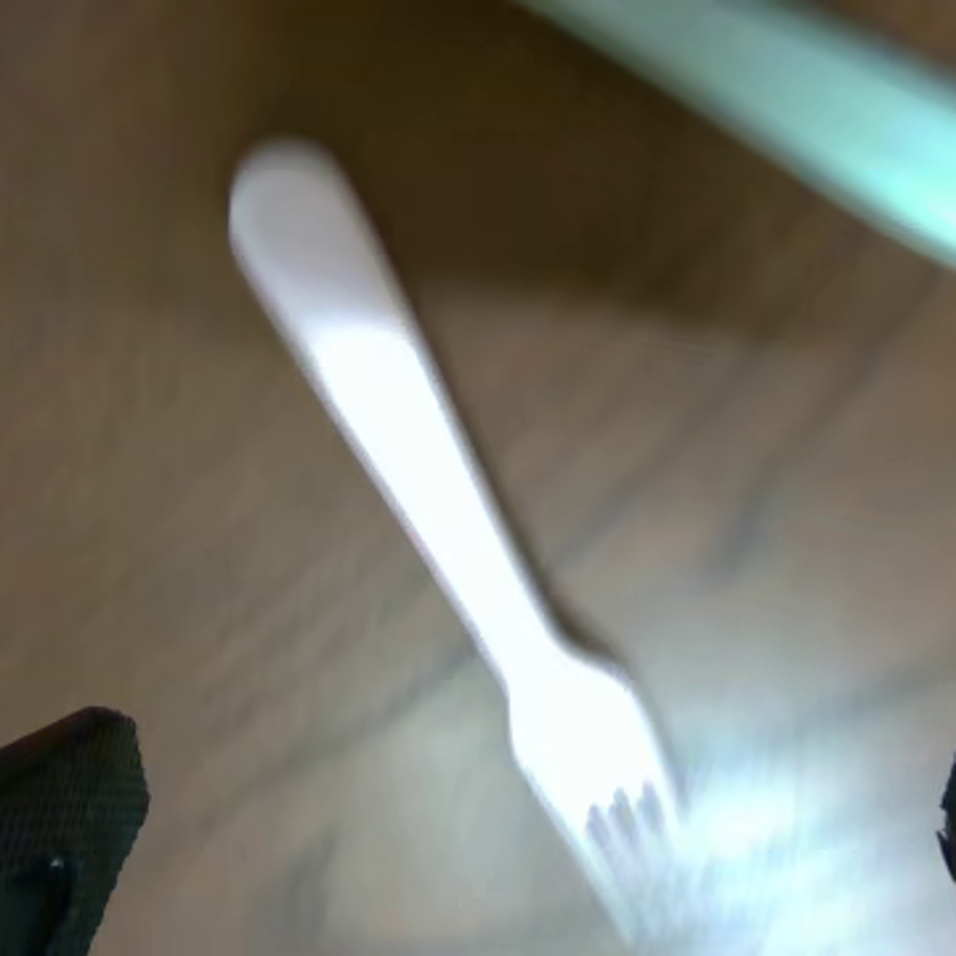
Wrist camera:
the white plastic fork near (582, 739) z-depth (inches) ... 7
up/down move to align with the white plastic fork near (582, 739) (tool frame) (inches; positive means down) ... 2
